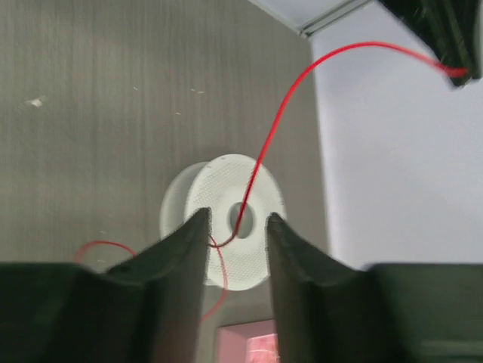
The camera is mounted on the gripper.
The side-to-side move that centers the gripper on the pink box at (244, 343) is 5 mm to the right.
Measured from the fingertips, the spool is 262 mm away.
The forward offset of the pink box from the gripper's fingertips along the gripper's pointing direction is 8 mm.
